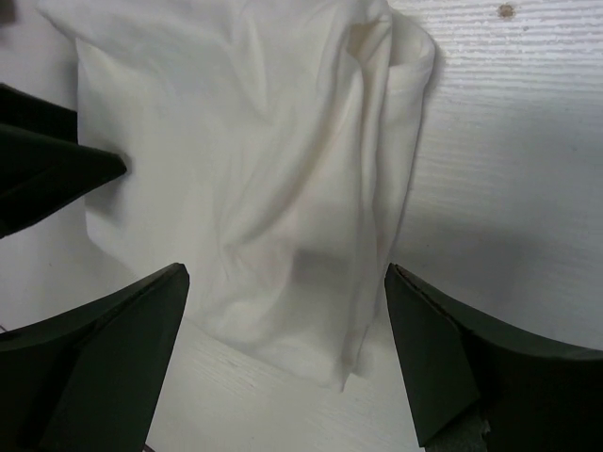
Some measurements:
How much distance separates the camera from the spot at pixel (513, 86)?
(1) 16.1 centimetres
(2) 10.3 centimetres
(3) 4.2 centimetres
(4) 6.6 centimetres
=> (1)
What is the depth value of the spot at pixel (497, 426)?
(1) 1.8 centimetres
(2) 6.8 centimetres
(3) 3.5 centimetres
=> (2)
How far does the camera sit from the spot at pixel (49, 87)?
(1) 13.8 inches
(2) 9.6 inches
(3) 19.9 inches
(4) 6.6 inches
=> (1)
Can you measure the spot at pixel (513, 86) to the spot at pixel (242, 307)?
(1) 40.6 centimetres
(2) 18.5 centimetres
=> (2)
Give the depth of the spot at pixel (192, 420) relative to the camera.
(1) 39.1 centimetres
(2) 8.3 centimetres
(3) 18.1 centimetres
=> (1)
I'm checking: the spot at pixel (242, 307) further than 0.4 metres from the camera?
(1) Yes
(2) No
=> (2)
